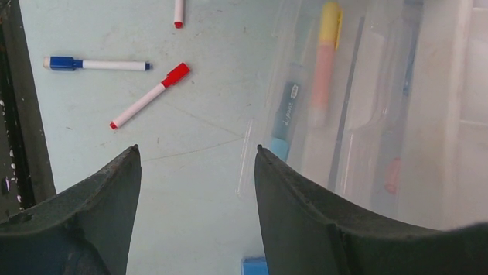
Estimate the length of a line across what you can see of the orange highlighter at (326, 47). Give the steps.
Physical span ≈ 11.7 cm
Opposite edges: (316, 127), (333, 1)
Span in pixels = sqrt((333 - 316)^2 + (127 - 1)^2) = 127 px
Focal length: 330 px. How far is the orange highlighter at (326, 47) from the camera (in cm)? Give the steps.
Distance = focal length * physical span / span in pixels = 330 * 11.7 / 127 = 30.4 cm
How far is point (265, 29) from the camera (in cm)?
40.1
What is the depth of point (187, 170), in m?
0.36
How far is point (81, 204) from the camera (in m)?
0.08
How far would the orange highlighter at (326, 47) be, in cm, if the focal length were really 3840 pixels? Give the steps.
Distance = focal length * physical span / span in pixels = 3840 * 11.7 / 127 = 353.8 cm
